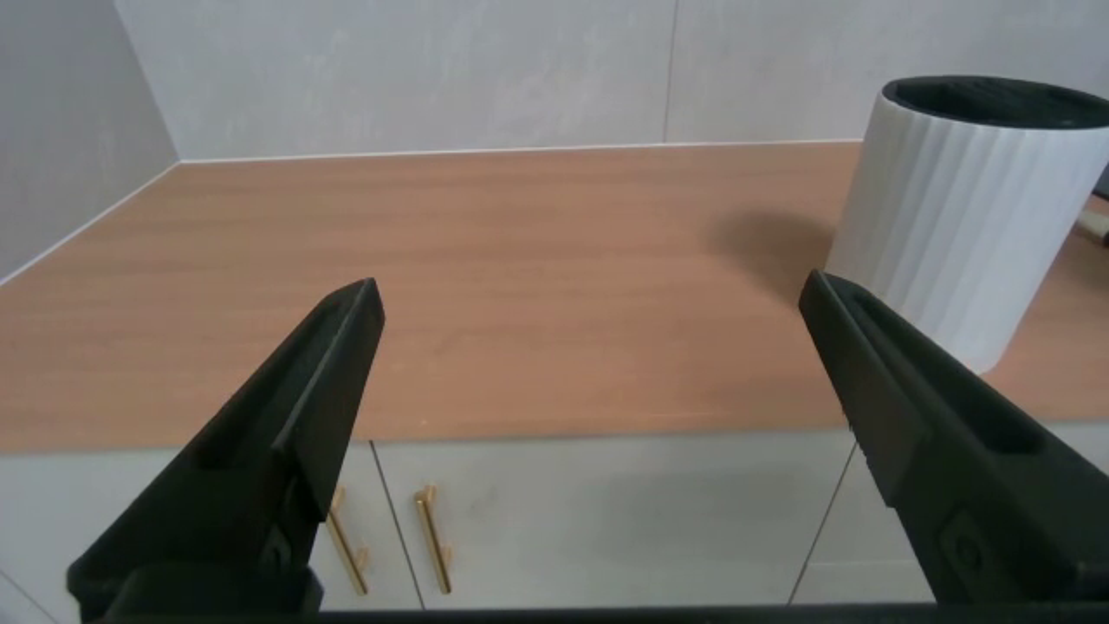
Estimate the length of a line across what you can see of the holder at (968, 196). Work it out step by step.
Actual size ≈ 15.0 cm
Opposite edges: (865, 140), (1061, 247)
Size in the image = √((1061 − 865)² + (247 − 140)²) = 223 px
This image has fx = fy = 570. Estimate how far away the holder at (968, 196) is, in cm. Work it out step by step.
Depth = focal length × actual size ÷ size in the image = 570 × 15.0 ÷ 223 = 38.3 cm
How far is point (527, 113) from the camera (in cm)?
86.5
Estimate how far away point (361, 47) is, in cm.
79.7
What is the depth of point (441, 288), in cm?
56.2
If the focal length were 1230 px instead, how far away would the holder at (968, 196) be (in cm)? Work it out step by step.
Depth = focal length × actual size ÷ size in the image = 1230 × 15.0 ÷ 223 = 82.7 cm
